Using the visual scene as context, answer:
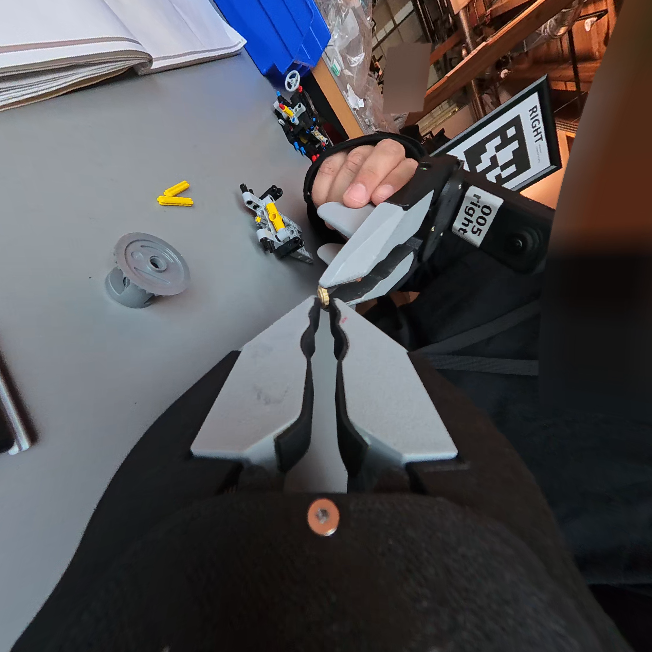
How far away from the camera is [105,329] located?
0.362 feet

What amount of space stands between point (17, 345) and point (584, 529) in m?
0.35

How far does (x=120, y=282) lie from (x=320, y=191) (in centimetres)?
16.1

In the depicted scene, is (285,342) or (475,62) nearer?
(285,342)

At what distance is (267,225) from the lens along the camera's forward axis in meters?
0.22

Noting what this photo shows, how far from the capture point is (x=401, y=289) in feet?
1.58

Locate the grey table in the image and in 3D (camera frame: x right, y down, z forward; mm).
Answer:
(106, 169), at (-112, -80, 139)

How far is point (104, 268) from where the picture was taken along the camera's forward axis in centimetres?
11.9

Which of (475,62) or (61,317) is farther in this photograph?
(475,62)

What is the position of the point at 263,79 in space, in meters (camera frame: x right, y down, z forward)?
(-0.093, -0.368, 0.408)

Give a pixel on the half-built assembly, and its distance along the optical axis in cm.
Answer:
[273, 222], 21.9 cm

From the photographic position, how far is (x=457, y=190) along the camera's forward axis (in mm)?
210

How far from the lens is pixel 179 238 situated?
0.16 m

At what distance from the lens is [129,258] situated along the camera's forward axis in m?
0.11

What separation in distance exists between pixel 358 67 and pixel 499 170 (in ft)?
1.58

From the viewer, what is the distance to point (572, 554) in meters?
0.21

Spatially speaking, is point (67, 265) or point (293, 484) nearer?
point (67, 265)

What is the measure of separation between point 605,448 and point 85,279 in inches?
14.15

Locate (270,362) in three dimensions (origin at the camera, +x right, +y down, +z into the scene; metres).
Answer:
(-0.018, 0.012, 0.090)
